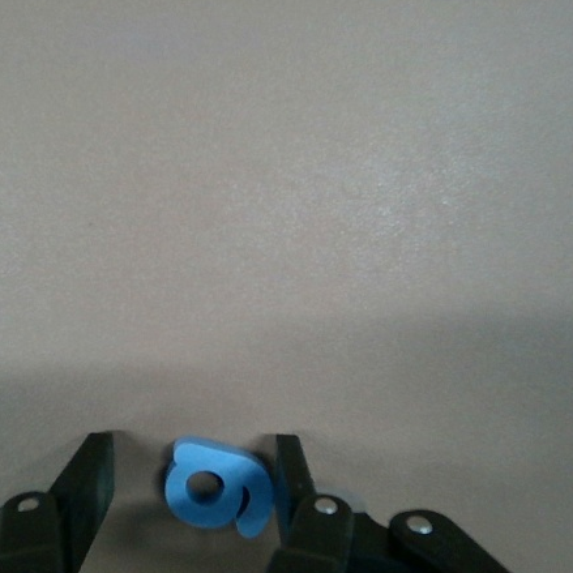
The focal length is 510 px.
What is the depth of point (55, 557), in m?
0.089
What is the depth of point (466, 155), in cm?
16.4
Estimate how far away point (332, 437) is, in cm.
15.8
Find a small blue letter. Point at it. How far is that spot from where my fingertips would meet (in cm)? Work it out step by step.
Where the fingertips would meet: at (194, 474), depth ≈ 16.4 cm
Small blue letter: at (240, 473), depth ≈ 14.7 cm
Ahead = object depth - fingertip depth = 14.7 - 16.4 = -1.7 cm
Right of the fingertips ≈ 1.5 cm
Down from the fingertips ≈ -0.7 cm
Straight-line distance = sqrt(ahead^2 + right^2 + down^2) = sqrt((-1.7)^2 + 1.5^2 + (-0.7)^2) = 2.4 cm
